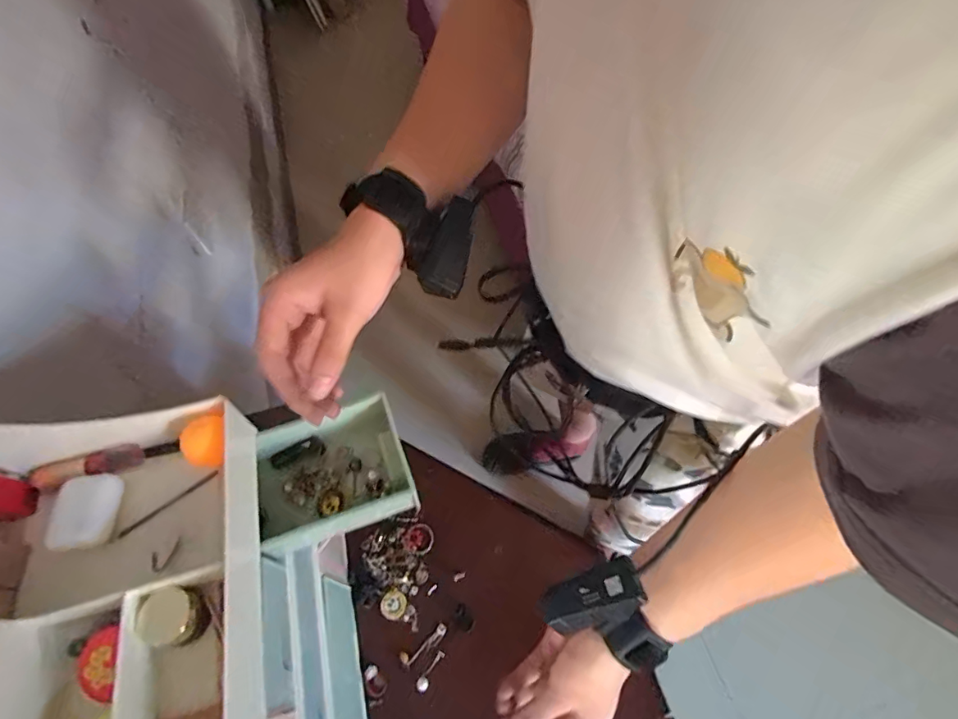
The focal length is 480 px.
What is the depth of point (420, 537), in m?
0.60
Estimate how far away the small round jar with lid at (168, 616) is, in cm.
30.8
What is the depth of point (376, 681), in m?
0.52
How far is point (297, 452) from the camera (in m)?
0.43
